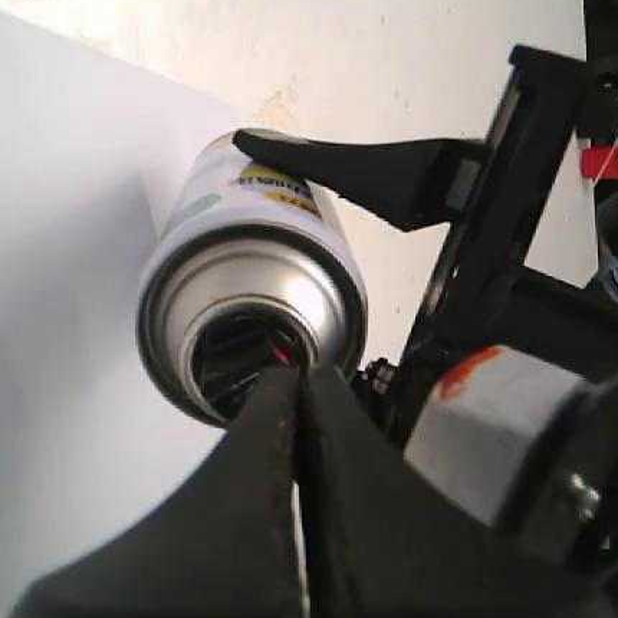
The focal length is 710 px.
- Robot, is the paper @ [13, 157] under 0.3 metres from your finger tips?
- yes
